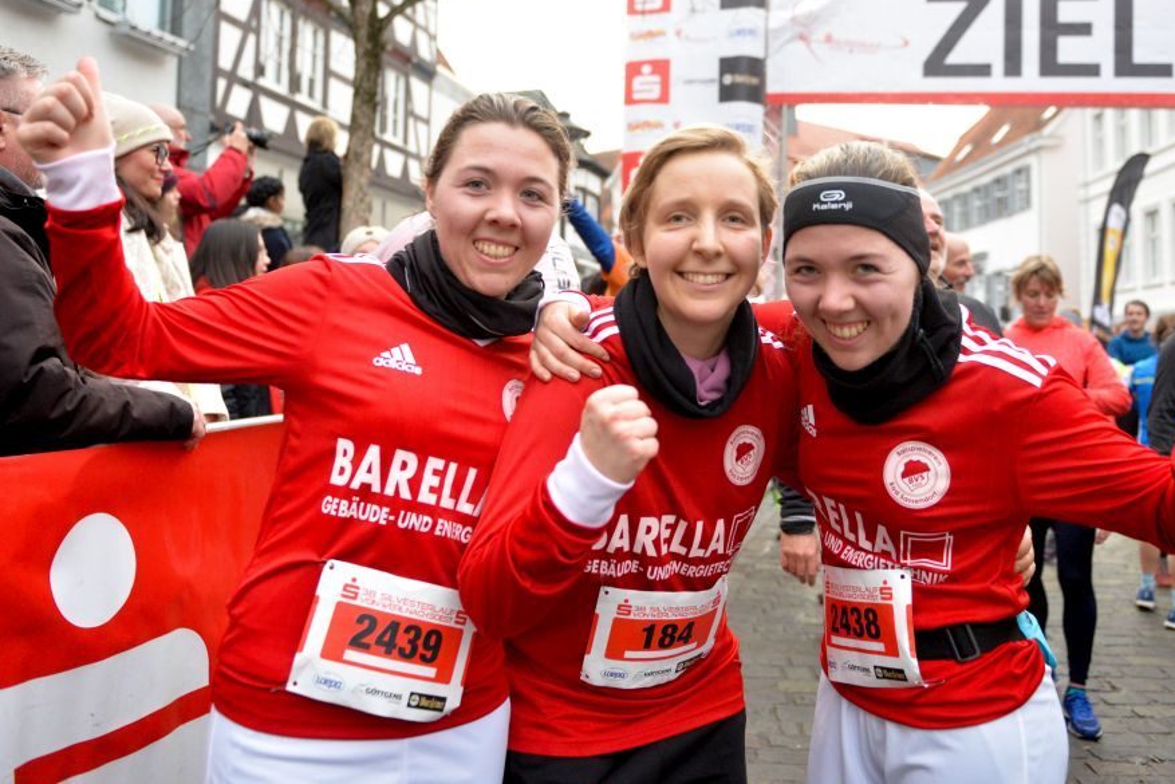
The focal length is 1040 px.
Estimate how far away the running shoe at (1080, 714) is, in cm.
466.4
